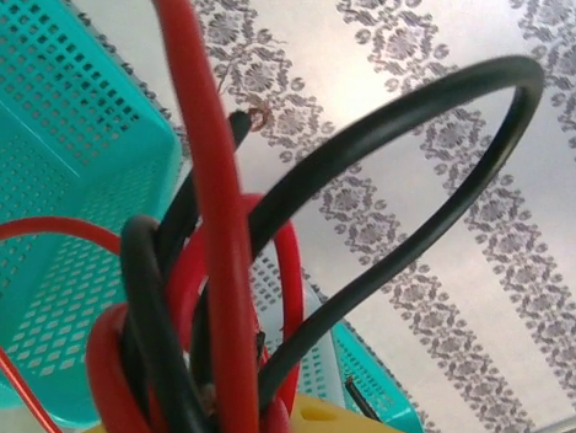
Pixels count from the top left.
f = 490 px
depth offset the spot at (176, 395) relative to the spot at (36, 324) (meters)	-0.256
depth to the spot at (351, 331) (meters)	0.694
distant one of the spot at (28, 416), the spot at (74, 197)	spot at (74, 197)
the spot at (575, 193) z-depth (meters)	0.606
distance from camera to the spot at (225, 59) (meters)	0.495
